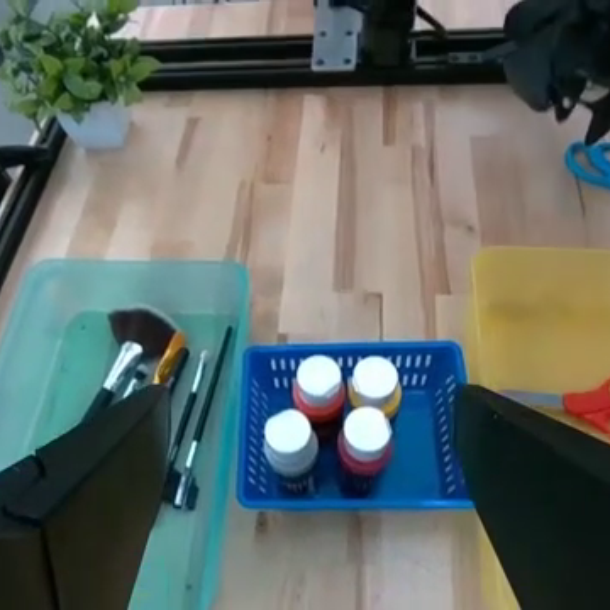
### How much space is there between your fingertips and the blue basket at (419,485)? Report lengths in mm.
316 millimeters

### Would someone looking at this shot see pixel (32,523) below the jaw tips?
yes

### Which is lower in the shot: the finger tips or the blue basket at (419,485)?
the blue basket at (419,485)

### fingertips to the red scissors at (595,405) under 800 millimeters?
yes

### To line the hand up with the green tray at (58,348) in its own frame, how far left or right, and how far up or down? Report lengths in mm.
left 194 millimeters; down 142 millimeters

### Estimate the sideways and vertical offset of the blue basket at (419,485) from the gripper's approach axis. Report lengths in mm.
right 100 millimeters; down 195 millimeters

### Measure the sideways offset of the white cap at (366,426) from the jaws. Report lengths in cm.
right 4.8 centimeters

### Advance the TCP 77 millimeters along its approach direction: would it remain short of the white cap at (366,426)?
yes

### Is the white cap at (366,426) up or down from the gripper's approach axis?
down

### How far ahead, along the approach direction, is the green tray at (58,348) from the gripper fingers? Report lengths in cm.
34.8 centimeters

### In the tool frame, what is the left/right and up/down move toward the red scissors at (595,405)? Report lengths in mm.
right 230 millimeters; down 145 millimeters

